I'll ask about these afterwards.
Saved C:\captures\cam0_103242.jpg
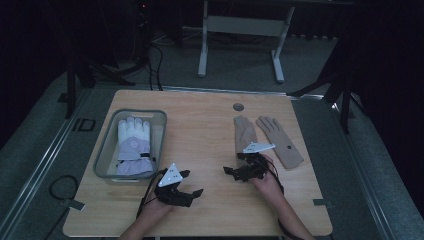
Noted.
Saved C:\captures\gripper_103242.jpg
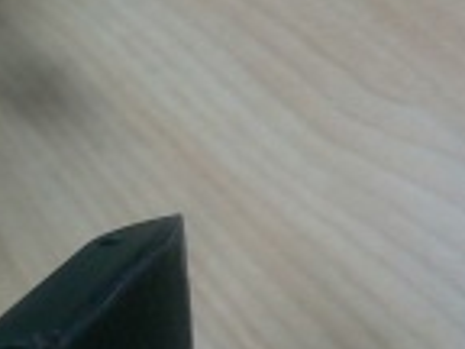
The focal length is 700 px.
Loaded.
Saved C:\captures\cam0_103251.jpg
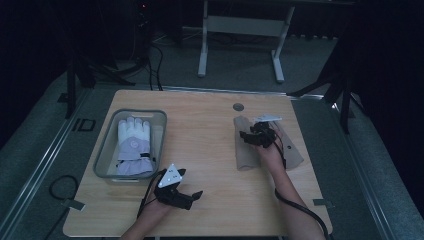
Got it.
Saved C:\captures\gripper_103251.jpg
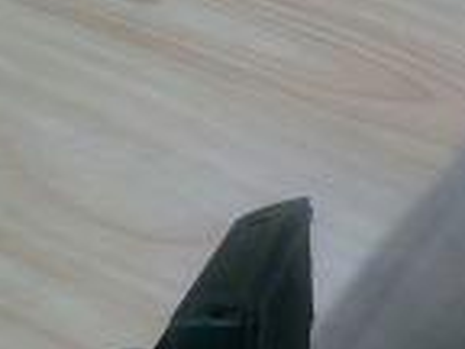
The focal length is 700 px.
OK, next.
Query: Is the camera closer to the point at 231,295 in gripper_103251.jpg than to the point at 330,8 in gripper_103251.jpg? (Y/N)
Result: Y.
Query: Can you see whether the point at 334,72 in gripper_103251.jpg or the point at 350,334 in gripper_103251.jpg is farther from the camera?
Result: The point at 334,72 in gripper_103251.jpg.
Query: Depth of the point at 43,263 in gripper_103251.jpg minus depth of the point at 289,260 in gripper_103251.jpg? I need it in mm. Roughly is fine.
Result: About 94 mm.
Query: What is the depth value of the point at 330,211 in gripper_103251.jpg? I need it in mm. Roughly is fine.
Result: About 172 mm.
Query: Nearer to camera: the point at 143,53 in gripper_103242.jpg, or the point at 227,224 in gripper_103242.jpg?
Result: The point at 227,224 in gripper_103242.jpg.
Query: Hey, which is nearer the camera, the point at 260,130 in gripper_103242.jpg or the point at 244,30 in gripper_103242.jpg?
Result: The point at 260,130 in gripper_103242.jpg.
